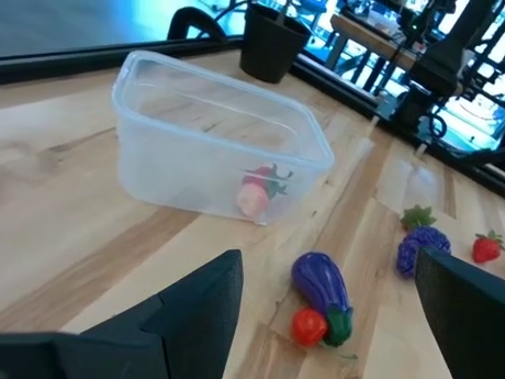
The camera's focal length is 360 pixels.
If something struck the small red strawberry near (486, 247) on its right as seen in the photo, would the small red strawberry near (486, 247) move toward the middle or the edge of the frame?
the middle

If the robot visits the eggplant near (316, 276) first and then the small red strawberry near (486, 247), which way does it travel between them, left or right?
right

